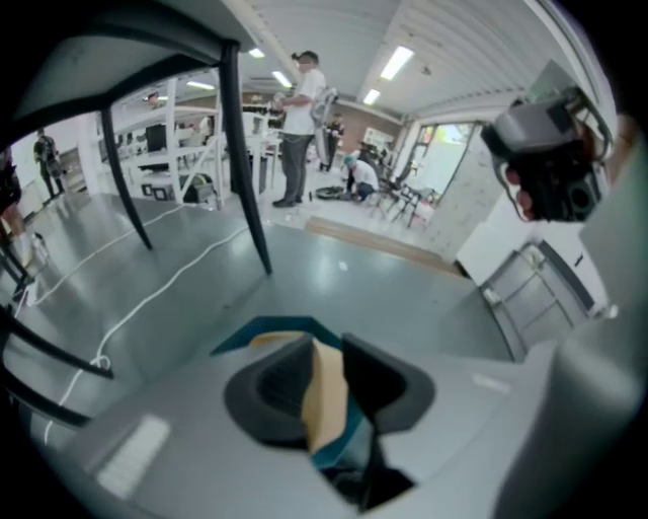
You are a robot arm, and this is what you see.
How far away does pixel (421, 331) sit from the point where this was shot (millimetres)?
580

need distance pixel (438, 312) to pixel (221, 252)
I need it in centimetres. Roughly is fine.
115

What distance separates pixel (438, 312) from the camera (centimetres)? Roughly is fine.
69

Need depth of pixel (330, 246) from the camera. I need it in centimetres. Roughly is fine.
89

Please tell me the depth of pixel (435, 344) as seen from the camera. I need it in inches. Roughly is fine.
21

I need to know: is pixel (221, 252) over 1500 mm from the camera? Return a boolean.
False

